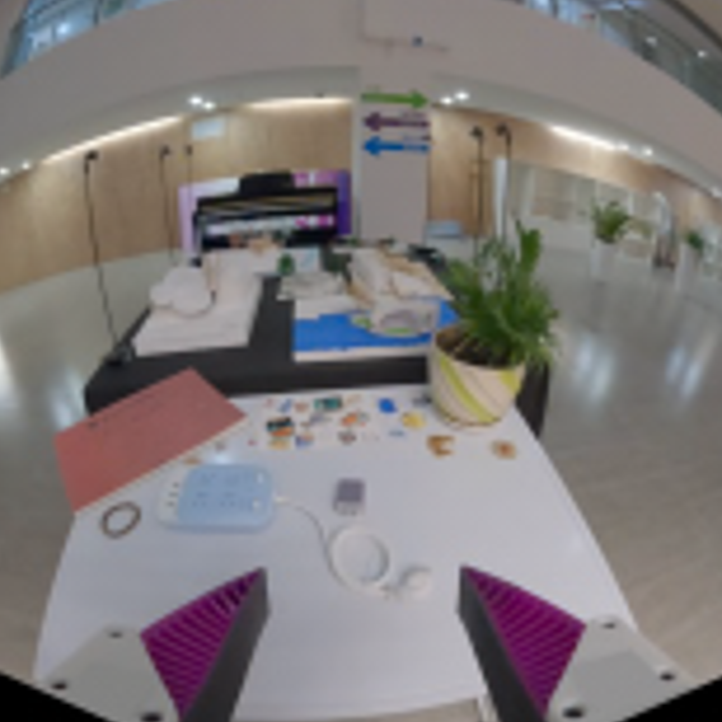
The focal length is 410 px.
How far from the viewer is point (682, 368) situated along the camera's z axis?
2.79m

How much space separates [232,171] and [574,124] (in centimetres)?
467.9

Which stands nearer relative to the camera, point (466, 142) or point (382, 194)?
point (382, 194)

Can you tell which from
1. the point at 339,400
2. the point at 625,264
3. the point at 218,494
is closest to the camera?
the point at 218,494

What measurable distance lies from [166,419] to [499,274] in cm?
67.7

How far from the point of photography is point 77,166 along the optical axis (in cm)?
439.1

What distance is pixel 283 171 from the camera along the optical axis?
12.290ft

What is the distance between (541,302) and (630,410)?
2.17 m

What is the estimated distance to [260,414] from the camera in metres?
0.78

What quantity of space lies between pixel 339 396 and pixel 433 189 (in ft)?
17.80

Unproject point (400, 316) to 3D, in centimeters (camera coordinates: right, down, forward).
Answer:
(10.0, -11.5, 103.4)

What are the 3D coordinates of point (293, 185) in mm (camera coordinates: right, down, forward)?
(-659, -1750, 3742)

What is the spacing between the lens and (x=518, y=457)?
672mm

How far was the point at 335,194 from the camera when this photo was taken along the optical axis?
3.77 metres

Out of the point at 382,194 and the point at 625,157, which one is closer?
the point at 382,194

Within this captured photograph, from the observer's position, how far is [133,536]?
50.1cm

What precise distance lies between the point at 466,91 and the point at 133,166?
4.44 meters

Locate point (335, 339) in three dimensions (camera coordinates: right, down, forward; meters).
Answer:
(-0.064, -0.055, 1.033)

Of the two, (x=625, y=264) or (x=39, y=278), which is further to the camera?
(x=625, y=264)

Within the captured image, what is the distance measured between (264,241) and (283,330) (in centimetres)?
75.1

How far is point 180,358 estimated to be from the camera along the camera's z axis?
1029 mm

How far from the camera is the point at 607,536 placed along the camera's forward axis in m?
1.40

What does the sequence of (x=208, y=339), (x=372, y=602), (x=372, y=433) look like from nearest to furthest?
(x=372, y=602) → (x=372, y=433) → (x=208, y=339)
